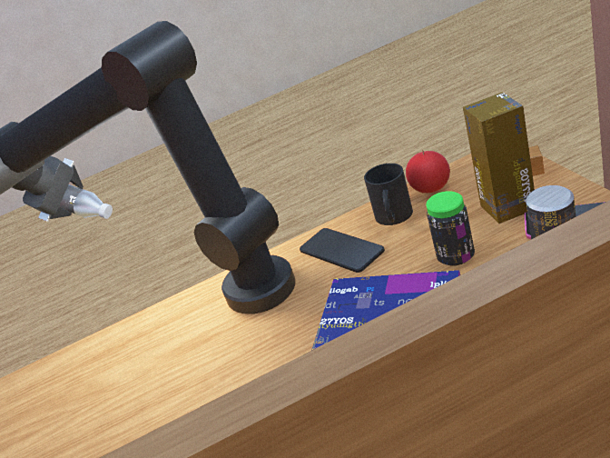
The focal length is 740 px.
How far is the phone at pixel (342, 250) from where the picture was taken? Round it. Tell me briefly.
133 cm or so.
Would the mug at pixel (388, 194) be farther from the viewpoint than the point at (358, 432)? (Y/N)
Y
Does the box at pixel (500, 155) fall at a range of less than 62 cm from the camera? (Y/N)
N
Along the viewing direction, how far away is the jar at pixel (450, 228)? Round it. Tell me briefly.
The jar at pixel (450, 228) sits about 117 cm away.
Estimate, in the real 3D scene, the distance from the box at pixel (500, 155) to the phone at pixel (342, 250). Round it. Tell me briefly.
32 cm or so.
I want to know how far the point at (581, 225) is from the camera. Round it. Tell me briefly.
I'd say 29 cm.
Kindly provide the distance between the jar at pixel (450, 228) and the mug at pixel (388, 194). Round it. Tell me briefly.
roughly 19 cm
